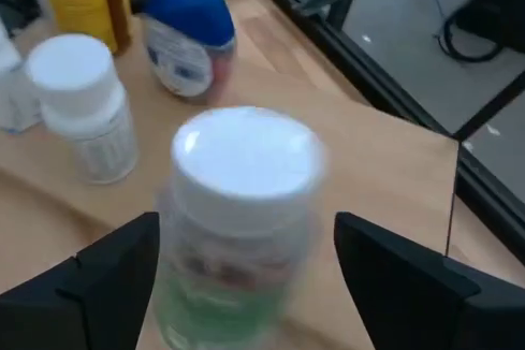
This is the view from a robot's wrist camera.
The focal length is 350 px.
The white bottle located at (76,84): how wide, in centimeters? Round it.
Close to 5 centimeters.

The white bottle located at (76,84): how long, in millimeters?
Somewhere around 101 millimeters.

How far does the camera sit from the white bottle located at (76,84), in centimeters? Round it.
It's 18 centimeters away.

